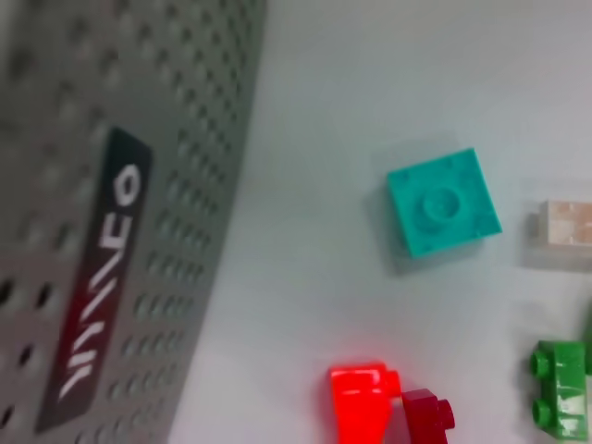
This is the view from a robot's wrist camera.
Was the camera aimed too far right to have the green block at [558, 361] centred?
No
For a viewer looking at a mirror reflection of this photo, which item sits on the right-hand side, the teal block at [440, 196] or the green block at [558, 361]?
The teal block
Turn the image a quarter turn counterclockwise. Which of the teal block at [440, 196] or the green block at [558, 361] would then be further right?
The green block
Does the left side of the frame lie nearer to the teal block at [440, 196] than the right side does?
No
